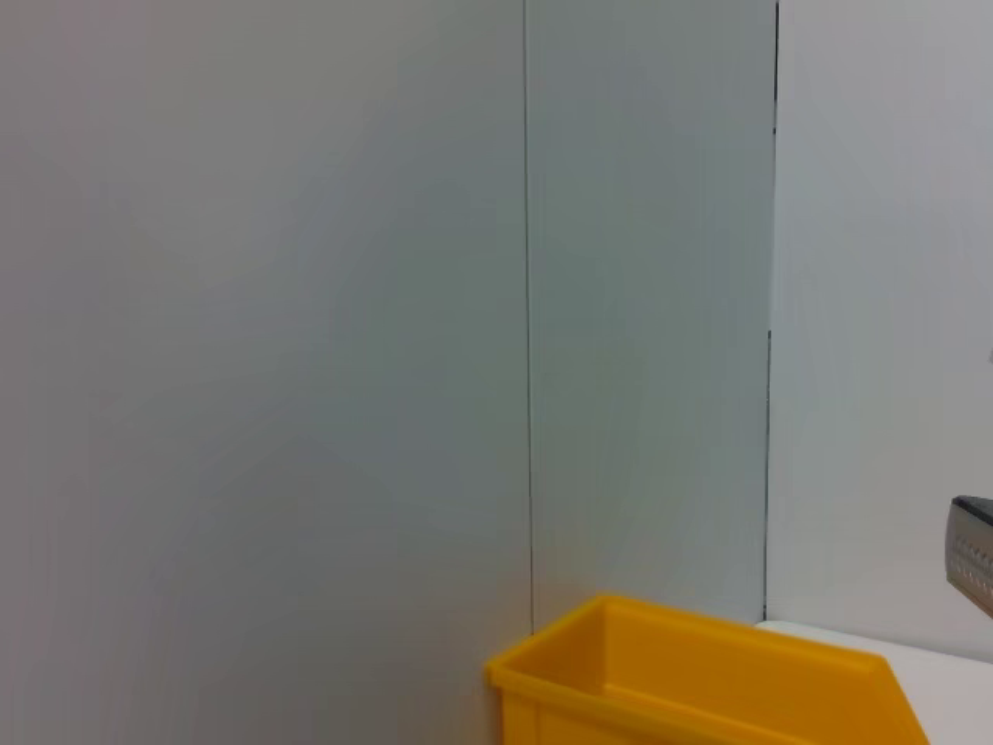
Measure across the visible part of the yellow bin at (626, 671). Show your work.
Real size ≈ 22.7 cm
Edges: (487, 671), (889, 671)
Size in pixels = 889 − 487 = 402 px
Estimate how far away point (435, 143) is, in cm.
46.6
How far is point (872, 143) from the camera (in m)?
0.805
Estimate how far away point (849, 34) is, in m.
0.799
